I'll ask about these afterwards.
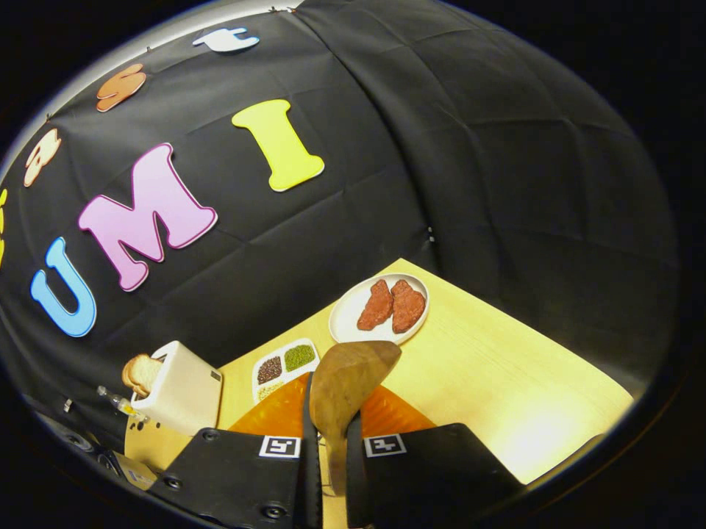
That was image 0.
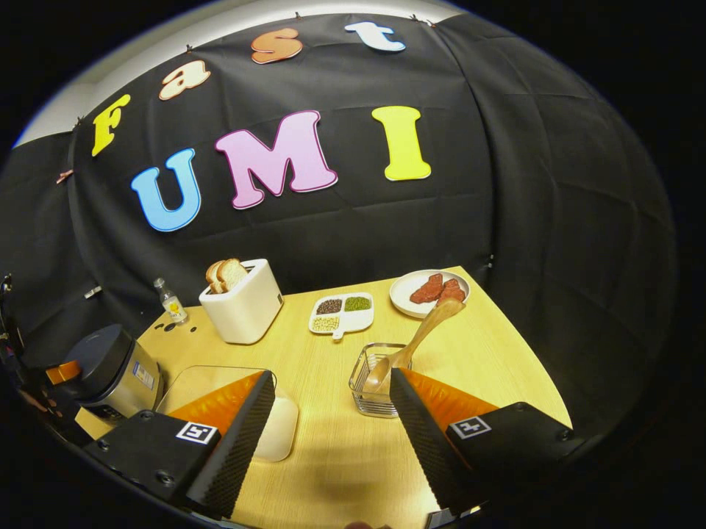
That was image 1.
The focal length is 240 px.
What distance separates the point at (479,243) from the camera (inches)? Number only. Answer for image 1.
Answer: 34.9
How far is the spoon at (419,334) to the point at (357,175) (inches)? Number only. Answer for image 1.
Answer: 24.2
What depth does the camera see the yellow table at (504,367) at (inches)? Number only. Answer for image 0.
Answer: 9.6
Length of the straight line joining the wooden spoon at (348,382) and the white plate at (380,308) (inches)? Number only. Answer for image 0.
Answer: 14.6
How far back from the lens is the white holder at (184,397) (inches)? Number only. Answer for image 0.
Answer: 11.6
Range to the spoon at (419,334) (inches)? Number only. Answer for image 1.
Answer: 11.2
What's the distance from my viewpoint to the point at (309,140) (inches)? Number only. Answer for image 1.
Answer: 25.4
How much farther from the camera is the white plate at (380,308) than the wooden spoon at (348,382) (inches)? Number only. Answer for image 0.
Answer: 14.4
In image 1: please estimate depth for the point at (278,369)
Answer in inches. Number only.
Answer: 16.7
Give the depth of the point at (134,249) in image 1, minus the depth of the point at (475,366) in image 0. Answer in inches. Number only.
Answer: 15.0
